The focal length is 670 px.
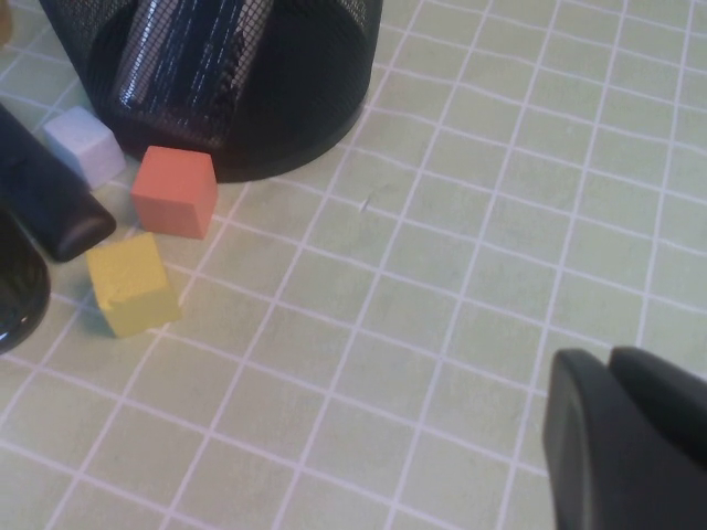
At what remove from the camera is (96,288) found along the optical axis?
329mm

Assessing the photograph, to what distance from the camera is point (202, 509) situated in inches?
12.12

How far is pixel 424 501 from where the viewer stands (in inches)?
12.27

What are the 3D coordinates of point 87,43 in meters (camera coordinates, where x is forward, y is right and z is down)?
(0.378, -0.147, -0.132)

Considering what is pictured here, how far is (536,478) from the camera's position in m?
0.319

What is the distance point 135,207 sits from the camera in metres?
0.370

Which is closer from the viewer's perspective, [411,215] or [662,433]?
[662,433]

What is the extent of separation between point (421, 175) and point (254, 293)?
13.0cm

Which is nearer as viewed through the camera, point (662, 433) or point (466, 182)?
point (662, 433)

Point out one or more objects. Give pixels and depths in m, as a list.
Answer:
- basket (277,99): 0.398 m

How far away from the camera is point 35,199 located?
1.214ft

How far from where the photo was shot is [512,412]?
33.6 centimetres

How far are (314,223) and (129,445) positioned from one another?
0.158m

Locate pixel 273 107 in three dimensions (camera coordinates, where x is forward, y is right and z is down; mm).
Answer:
(398, -46, -102)

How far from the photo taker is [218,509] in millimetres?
308

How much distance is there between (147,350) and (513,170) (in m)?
0.243

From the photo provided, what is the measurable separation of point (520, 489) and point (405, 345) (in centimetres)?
9.0

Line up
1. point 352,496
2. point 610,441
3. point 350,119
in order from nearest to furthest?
point 610,441 → point 352,496 → point 350,119
